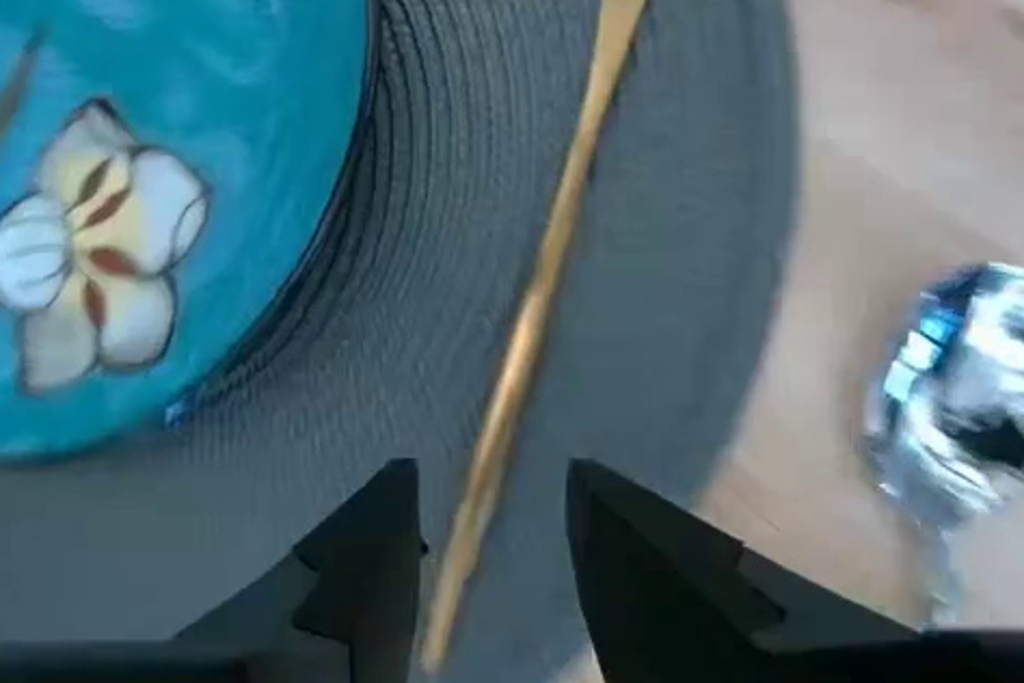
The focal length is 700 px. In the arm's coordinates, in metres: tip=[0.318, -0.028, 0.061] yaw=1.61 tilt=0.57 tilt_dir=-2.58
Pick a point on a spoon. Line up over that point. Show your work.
Spoon: pixel (962, 400)
Where the gripper would land: (555, 480)
Error right in the image ~ 0.085 m
Error up in the image ~ 0.017 m
Image right, in the arm's axes = (cos(yaw), sin(yaw)) = (cos(1.61), sin(1.61)) = (-0.039, 0.999)
Image up, in the arm's axes = (-sin(yaw), cos(yaw)) = (-0.999, -0.039)
Move = error right * image right + error up * image up = 0.085 * (-0.039, 0.999) + 0.017 * (-0.999, -0.039) = (-0.020, 0.084) m
Goal = tip + move = (0.318, -0.028) + (-0.020, 0.084) = (0.298, 0.056) m
Length of the move = sqrt((-0.020)**2 + 0.084**2) = 0.086 m
Already lined up (within 0.02 m)? 0.086 >= 0.02, so no
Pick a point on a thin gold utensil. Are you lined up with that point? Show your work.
Thin gold utensil: pixel (510, 394)
Where the gripper would land: (555, 480)
Error right in the image ~ -0.011 m
Error up in the image ~ 0.021 m
Image right, in the arm's axes = (cos(yaw), sin(yaw)) = (cos(1.61), sin(1.61)) = (-0.039, 0.999)
Image up, in the arm's axes = (-sin(yaw), cos(yaw)) = (-0.999, -0.039)
Move = error right * image right + error up * image up = -0.011 * (-0.039, 0.999) + 0.021 * (-0.999, -0.039) = (-0.021, -0.012) m
Goal = tip + move = (0.318, -0.028) + (-0.021, -0.012) = (0.297, -0.040) m
Length of the move = sqrt((-0.021)**2 + (-0.012)**2) = 0.024 m
Lined up (within 0.02 m)? 0.024 >= 0.02, so no
